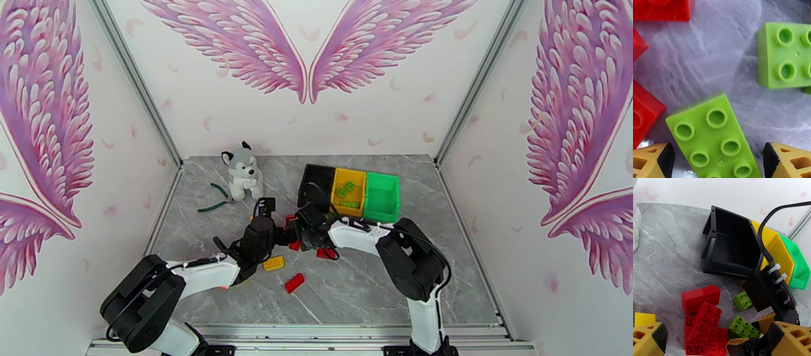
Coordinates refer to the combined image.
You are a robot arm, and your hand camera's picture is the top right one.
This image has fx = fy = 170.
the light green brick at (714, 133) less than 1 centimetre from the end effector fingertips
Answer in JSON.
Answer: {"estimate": false}
